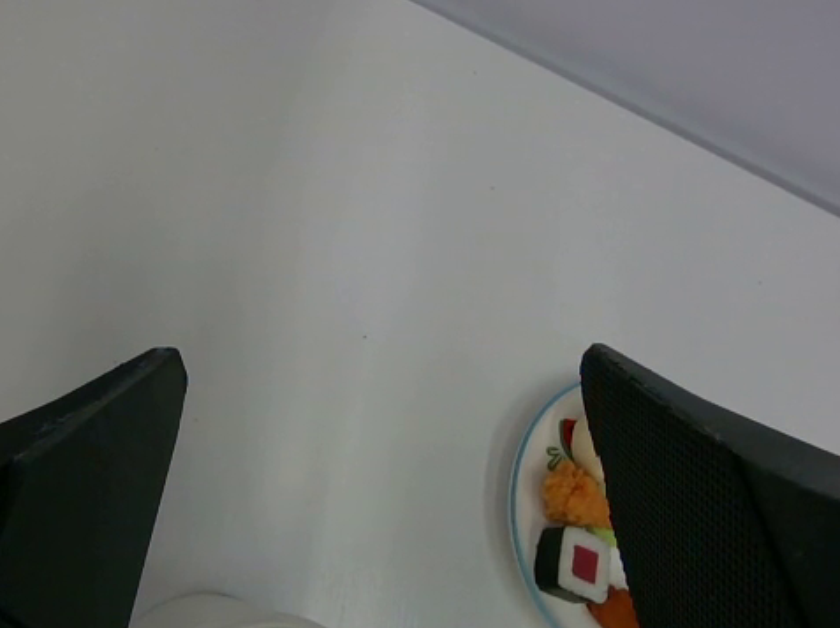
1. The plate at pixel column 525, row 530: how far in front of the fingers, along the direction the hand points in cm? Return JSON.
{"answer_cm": 8.7}
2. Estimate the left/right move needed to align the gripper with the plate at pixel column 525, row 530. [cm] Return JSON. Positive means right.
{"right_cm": 10.3}
